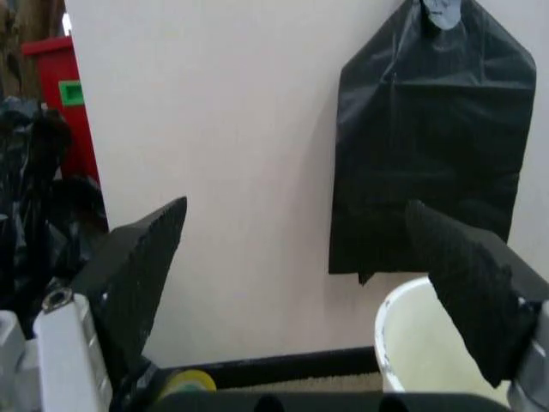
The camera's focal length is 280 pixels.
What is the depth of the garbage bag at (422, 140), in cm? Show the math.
Actual size ≈ 29.5 cm
Edges: (337, 135), (525, 146)
Size in pixels = sqrt((525 - 337)^2 + (146 - 135)^2) = 188 px
Distance from the camera = focal length * actual size / size in pixels = 280 * 29.5 / 188 = 43.9 cm
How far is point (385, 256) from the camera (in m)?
0.484
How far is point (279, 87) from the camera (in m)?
0.492
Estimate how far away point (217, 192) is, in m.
0.527
